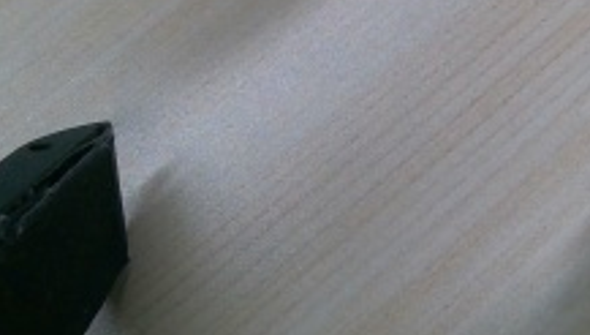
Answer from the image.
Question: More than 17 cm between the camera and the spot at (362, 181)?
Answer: no

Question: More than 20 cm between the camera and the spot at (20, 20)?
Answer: no

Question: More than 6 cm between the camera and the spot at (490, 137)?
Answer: yes

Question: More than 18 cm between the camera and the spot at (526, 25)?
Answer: no

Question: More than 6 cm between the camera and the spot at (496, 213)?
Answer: yes

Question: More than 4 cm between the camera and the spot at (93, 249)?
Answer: yes

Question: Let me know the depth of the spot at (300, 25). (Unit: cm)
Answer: 11.4

